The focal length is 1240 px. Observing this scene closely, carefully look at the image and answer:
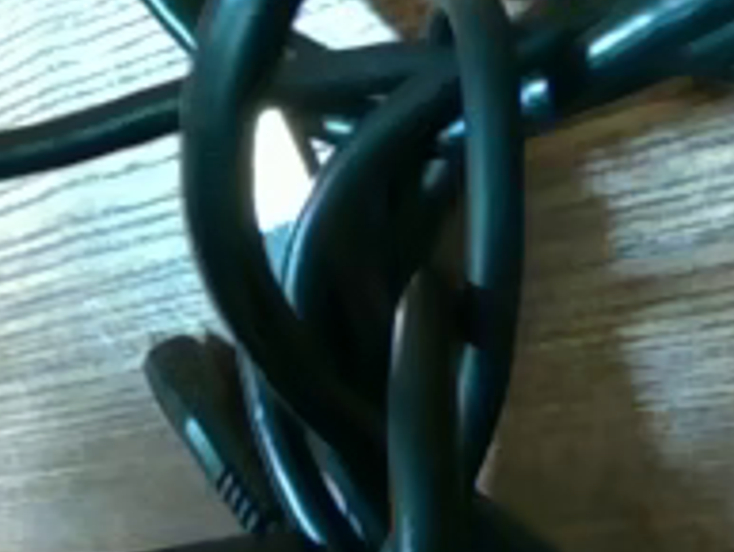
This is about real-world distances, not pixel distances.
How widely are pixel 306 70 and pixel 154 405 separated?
0.255 feet

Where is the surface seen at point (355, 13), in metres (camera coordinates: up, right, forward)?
(0.037, -0.001, 0.173)

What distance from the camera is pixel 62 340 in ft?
0.704

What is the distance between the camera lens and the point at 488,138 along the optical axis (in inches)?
4.51

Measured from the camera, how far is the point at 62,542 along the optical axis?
0.218 m

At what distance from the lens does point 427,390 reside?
0.338 feet

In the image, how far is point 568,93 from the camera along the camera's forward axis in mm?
128

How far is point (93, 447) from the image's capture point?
0.212m

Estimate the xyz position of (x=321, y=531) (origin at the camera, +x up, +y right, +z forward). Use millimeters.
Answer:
(-28, -5, 140)

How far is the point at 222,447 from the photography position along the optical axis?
0.161 metres

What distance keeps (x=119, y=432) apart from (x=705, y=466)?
0.101 meters

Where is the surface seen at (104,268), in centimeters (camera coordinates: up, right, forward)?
(0.2, -4.3, 20.8)

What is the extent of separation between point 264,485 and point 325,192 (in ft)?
0.131

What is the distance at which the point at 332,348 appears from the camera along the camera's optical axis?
5.40 inches

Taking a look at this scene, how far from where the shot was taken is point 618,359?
15.2 cm
